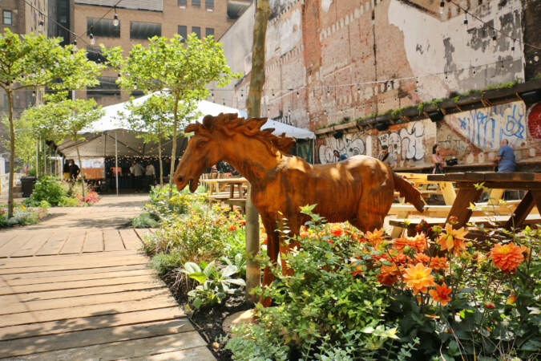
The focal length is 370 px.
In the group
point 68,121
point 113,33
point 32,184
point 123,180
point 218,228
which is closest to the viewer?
point 218,228

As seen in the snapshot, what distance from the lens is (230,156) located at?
2402 mm

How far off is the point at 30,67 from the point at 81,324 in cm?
799

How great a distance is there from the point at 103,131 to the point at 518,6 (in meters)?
14.9

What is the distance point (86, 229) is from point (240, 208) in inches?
128

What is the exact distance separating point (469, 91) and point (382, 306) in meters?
10.7

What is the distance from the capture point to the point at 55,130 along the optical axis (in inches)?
597

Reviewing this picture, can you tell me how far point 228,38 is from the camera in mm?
32469

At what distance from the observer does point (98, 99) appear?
133ft

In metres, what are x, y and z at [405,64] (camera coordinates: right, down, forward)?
(4.66, -4.01, 12.77)

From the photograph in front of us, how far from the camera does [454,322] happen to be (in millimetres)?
1659

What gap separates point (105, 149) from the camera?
22.7 meters

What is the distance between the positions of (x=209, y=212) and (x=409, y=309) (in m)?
3.38

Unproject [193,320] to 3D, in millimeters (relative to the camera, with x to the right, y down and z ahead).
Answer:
(-577, 1049, 2768)

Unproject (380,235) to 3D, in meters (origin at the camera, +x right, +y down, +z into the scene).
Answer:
(0.55, 0.28, 1.85)

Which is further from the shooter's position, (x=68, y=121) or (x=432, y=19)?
(x=68, y=121)

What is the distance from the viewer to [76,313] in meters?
2.86

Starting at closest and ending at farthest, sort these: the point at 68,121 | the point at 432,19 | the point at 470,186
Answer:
1. the point at 470,186
2. the point at 432,19
3. the point at 68,121

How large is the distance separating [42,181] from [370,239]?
13.8m

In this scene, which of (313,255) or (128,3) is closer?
(313,255)

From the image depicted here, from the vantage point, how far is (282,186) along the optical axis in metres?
2.34

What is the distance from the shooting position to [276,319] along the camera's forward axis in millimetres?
1898

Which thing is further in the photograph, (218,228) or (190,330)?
(218,228)
